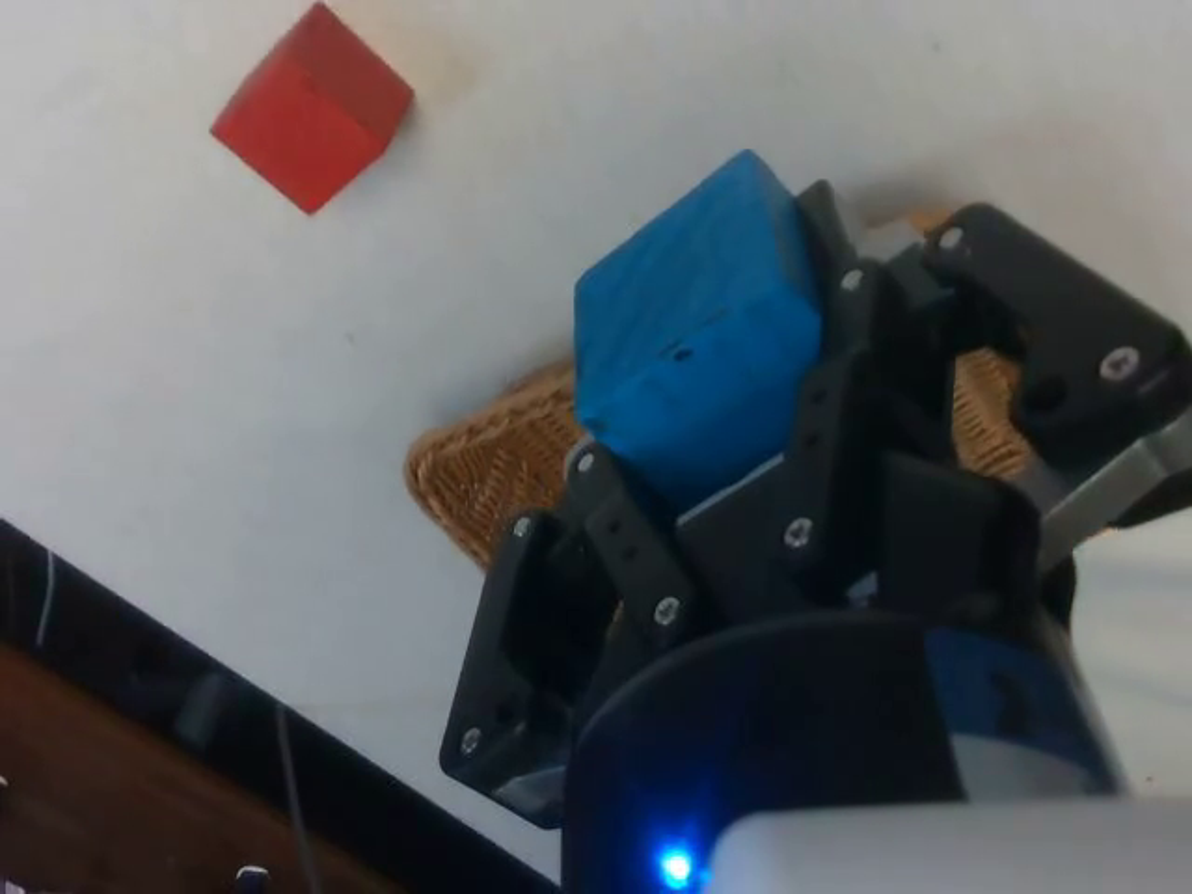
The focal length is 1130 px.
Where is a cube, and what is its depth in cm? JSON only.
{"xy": [317, 112], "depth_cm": 42.4}
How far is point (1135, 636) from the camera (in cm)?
66.3
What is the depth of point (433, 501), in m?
0.55
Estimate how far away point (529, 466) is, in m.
0.60
